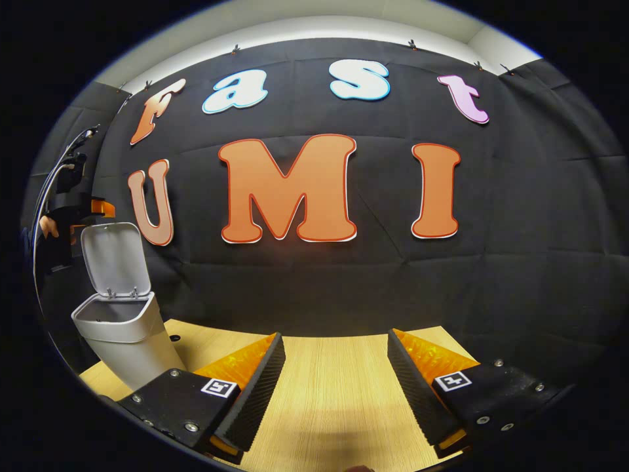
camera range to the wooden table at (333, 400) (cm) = 33.4
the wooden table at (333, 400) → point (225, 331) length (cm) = 48.3
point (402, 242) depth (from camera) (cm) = 52.8
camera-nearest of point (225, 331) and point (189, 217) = point (189, 217)
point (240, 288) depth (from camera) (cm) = 59.3
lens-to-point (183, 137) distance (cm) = 50.9
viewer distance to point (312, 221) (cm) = 52.6
